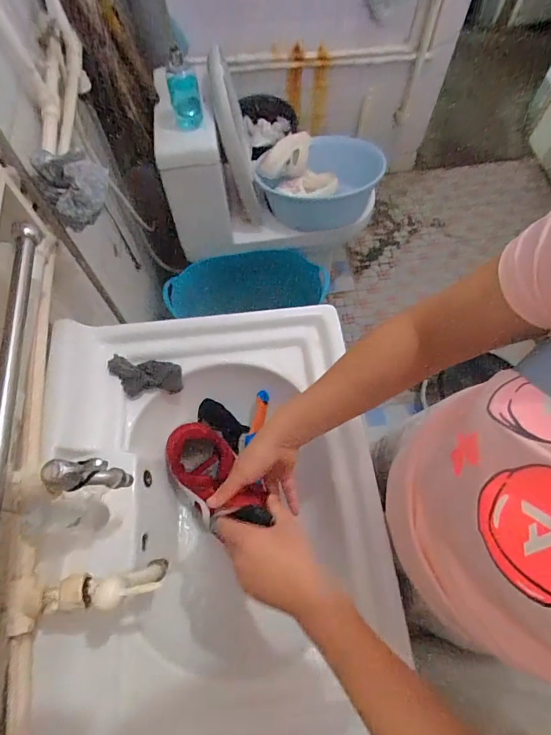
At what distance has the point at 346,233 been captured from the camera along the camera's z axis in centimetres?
138.2

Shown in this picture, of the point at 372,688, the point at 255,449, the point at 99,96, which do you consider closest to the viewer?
the point at 372,688

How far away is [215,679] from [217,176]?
1.084 metres

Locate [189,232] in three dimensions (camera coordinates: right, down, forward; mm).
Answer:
(-266, -419, 1236)

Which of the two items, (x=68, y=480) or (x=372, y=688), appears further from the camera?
(x=68, y=480)

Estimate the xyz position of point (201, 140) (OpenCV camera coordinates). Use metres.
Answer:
(-0.191, -0.589, 1.037)

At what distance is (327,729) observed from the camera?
47.3cm

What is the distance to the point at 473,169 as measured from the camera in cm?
195.9

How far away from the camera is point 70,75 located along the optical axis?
2.691 ft

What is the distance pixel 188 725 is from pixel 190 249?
3.779ft

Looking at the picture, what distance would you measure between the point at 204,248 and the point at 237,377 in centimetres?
72.9

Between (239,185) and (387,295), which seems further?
(387,295)

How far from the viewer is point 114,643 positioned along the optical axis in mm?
514

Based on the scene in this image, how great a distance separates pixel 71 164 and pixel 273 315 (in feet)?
1.181

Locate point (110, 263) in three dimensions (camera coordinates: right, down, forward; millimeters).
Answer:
(-448, -282, 1085)

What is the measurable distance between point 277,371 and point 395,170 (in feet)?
5.742

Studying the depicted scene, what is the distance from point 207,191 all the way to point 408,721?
115.8 cm

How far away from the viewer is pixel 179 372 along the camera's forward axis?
2.190 ft

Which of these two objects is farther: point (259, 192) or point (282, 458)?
point (259, 192)

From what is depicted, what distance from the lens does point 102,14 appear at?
0.845m

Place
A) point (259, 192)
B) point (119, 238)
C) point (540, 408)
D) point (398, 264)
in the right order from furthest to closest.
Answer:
1. point (398, 264)
2. point (259, 192)
3. point (119, 238)
4. point (540, 408)

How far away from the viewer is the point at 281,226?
4.174ft

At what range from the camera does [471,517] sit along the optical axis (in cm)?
28.9
